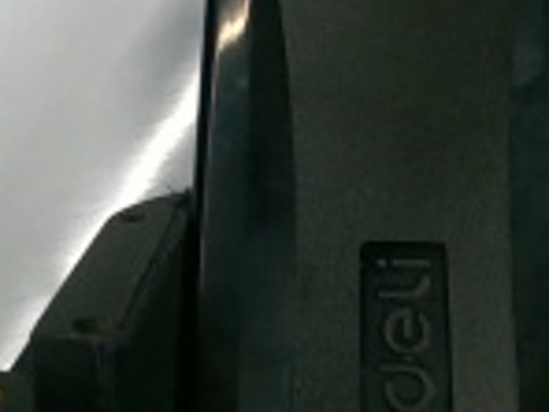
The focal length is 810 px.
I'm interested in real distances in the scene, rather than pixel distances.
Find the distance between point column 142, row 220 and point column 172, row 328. They're about 0.6in apart.
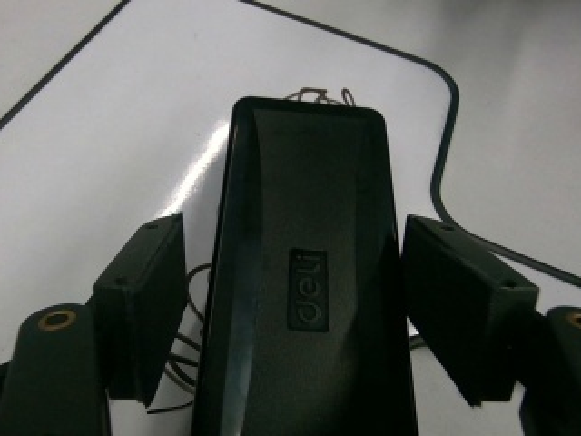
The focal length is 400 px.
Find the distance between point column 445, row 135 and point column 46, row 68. They're about 6.8in apart.
